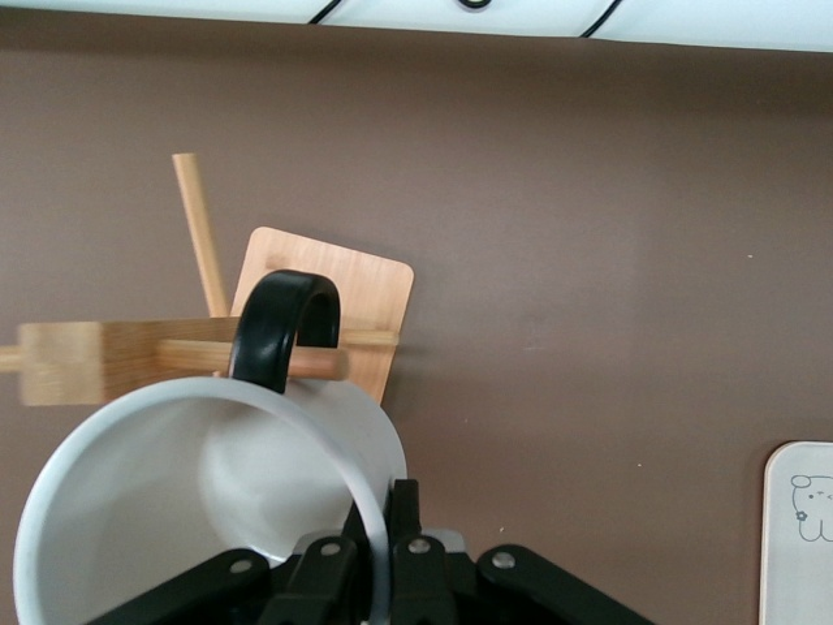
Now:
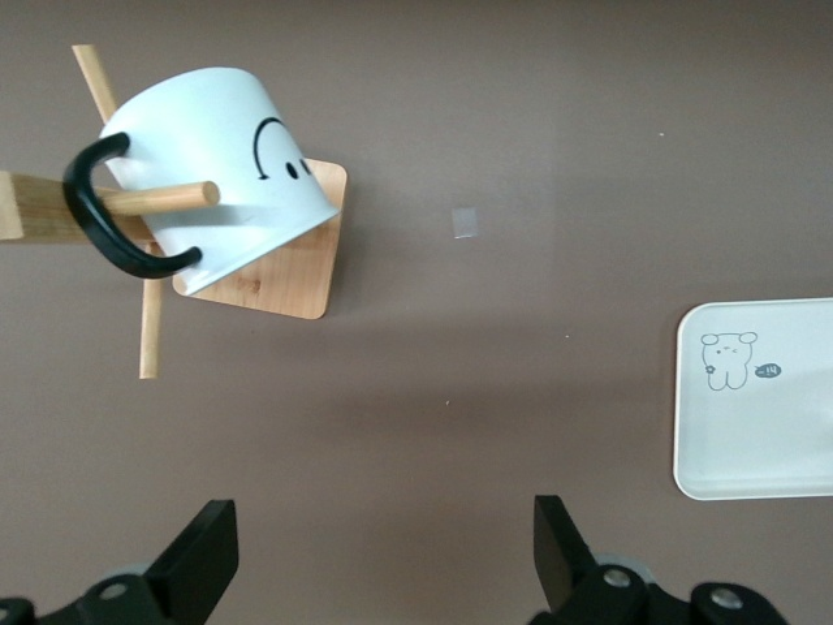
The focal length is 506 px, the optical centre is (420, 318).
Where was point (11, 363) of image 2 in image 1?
[27, 446]
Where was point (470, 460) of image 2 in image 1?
hidden
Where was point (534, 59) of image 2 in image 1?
[618, 170]
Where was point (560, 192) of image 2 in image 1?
[639, 308]
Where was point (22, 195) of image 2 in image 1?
[110, 349]
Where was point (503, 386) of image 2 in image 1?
[565, 515]
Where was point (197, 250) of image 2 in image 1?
moved
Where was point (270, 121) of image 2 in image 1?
moved
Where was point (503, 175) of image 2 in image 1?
[579, 286]
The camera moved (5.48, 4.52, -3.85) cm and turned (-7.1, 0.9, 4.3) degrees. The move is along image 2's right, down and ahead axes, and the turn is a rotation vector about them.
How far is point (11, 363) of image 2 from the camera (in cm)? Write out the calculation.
Match in image 1: (27, 446)
Lens distortion: small
Corrected for the turn = (27, 446) rotated by (7.1, -0.9, -4.3) degrees = (33, 411)
Parallax in y = 411 − 363 = 48 px
Pixels from centre = 411 − 318 = 93 px
Depth = (focal length × move down − pixels from centre × move ahead) / parallax = (506 × 4.52 − 93 × (-3.85)) / 48 = (2287.12 − (-358.05)) / 48 = 2645.17 / 48 = 55.1 cm
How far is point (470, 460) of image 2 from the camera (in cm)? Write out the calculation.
Match in image 1: hidden, so can't triangulate
Depth by eye ≈ 55.5 cm
